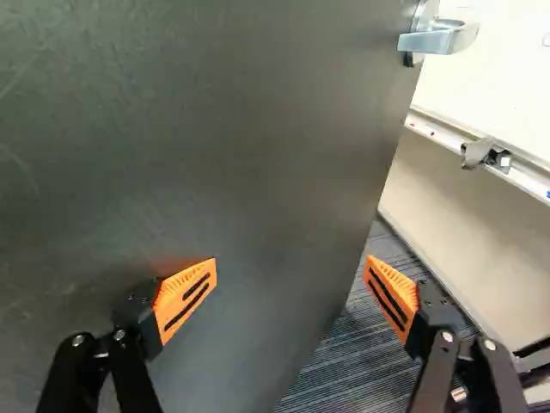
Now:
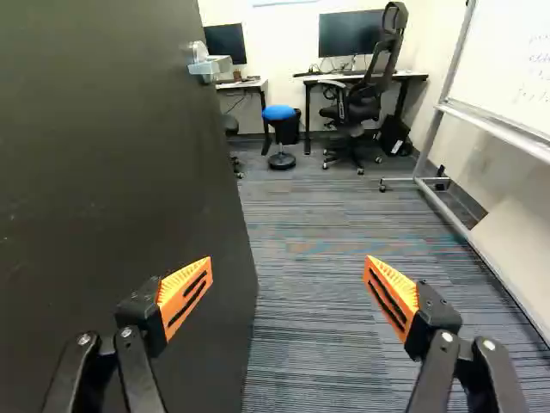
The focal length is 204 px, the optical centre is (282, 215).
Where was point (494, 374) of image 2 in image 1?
on the gripper
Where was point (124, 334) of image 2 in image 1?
on the gripper
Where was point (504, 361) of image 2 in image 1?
on the gripper
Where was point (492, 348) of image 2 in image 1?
on the gripper
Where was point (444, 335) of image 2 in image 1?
on the gripper
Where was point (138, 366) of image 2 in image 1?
on the gripper
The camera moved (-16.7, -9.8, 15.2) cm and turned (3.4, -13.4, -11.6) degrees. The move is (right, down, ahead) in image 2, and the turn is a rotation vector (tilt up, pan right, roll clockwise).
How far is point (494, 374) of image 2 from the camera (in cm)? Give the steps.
Same point in image 1: it moves with the camera, so can't triangulate
Depth ≈ 8.2 cm
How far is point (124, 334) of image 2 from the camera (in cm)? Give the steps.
Same point in image 1: it moves with the camera, so can't triangulate
Depth ≈ 10.1 cm
